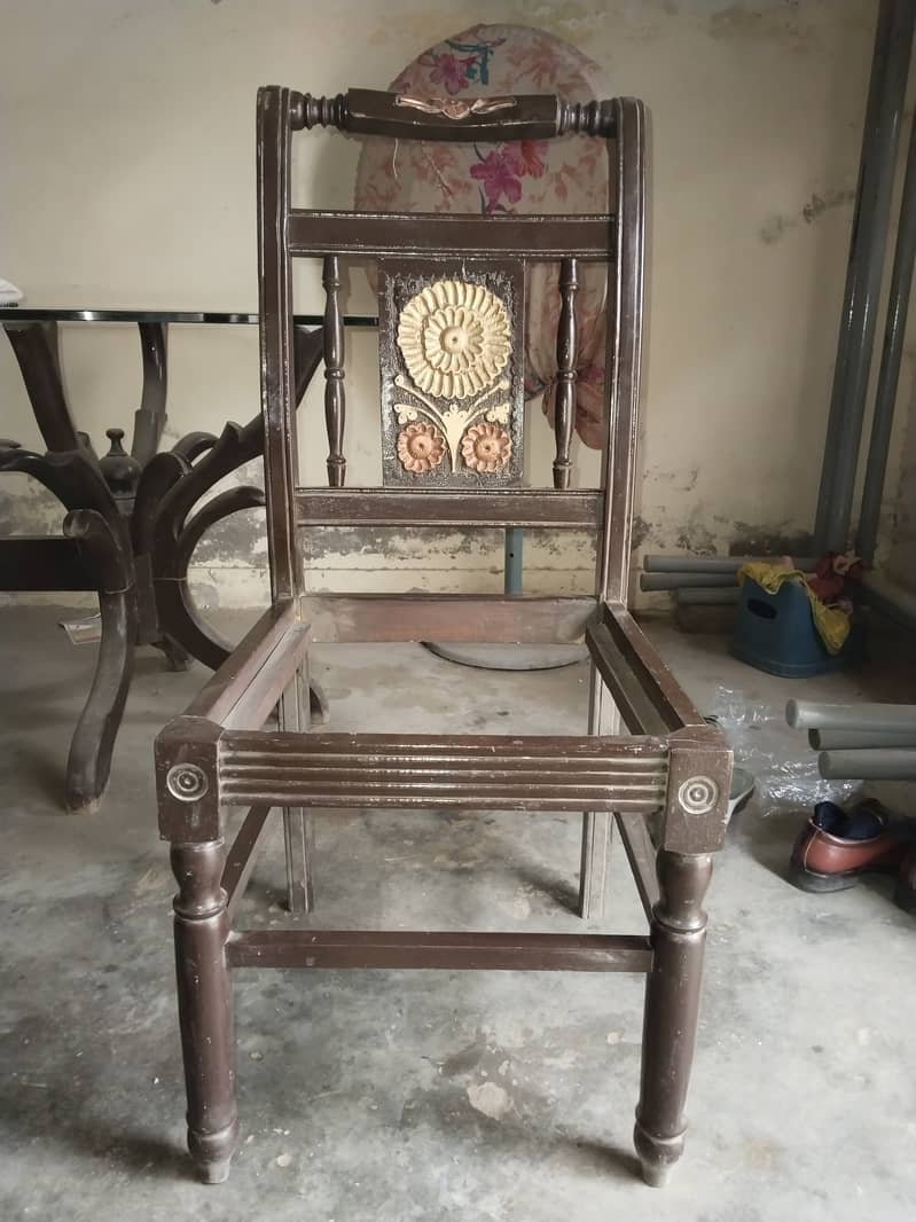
What's the depth to the clear plastic bag? A rough figure will do. Say it as you would aloud. Answer: One hundred eighty-five centimetres
Guess how far the spot at pixel (14, 1046) is from the lens. A rough figure will do. Say it as you would aloud. Answer: One hundred thirty-one centimetres
Guess how far the carved floral medallion at (451, 375) is from the lens. A rough figure will do. Say it as you would aloud. Answer: One hundred thirty-five centimetres
Depth of the spot at pixel (192, 851) from the viewer? A rough figure will do. Say it as you would aloud. Answer: One hundred twelve centimetres
Check whether the distance from the camera to the spot at pixel (693, 769) exceeds 200 centimetres. Yes or no? Answer: No
